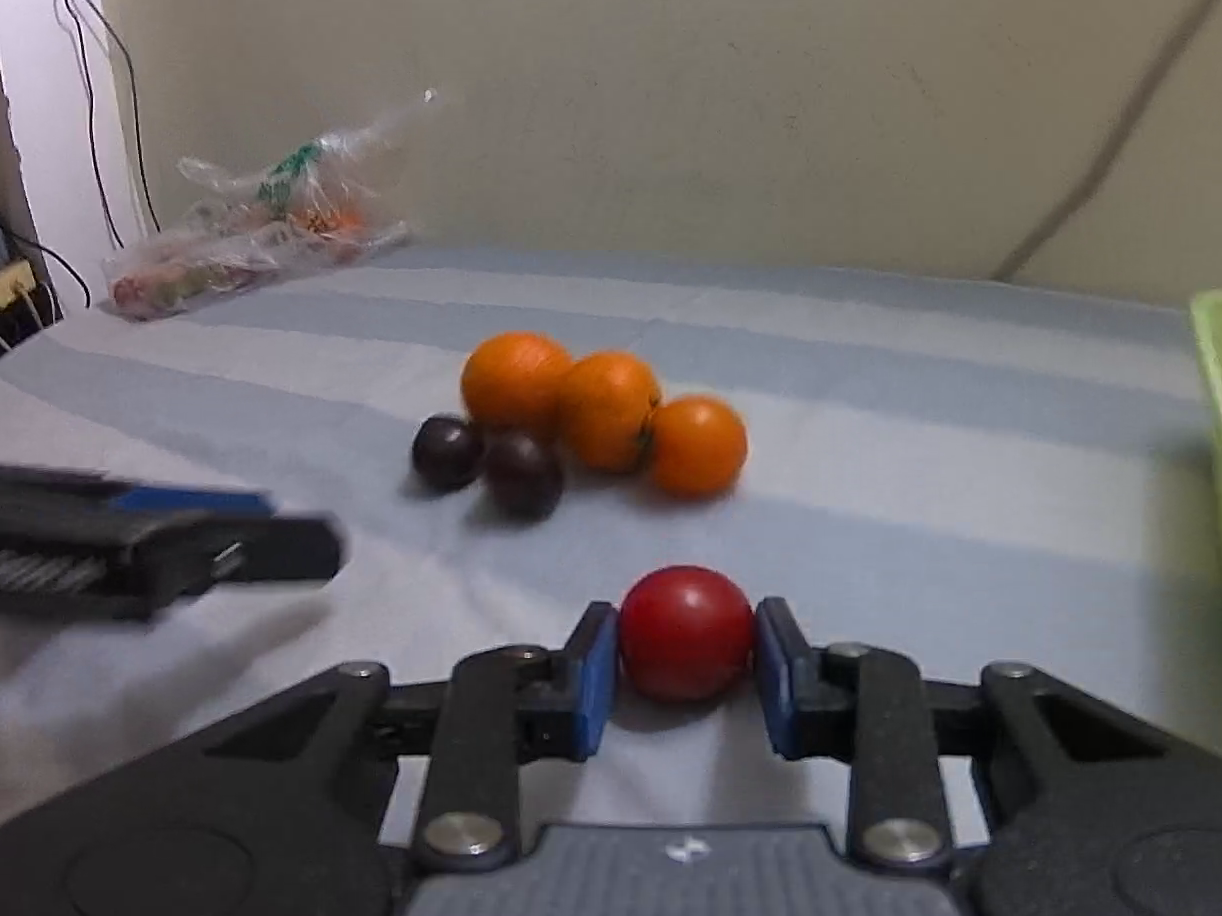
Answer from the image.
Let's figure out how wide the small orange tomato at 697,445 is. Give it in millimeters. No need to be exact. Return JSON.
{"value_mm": 29}

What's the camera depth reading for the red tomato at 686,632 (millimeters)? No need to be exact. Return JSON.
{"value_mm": 127}

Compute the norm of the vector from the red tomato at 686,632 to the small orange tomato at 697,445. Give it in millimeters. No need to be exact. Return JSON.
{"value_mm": 89}

